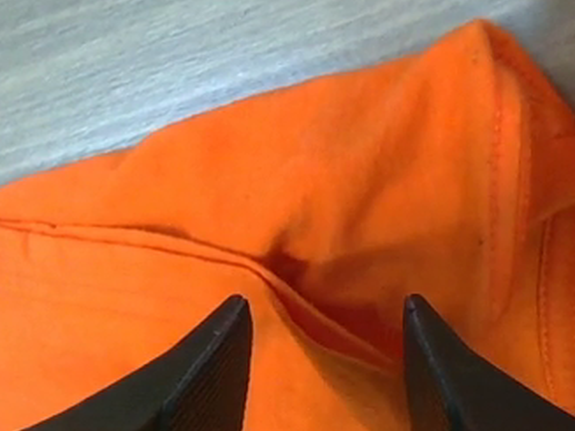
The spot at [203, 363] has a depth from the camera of 11 cm.
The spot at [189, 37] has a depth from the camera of 19 cm.
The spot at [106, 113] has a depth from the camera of 20 cm.
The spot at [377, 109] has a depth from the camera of 15 cm.
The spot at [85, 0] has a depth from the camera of 20 cm.
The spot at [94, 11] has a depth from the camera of 20 cm.
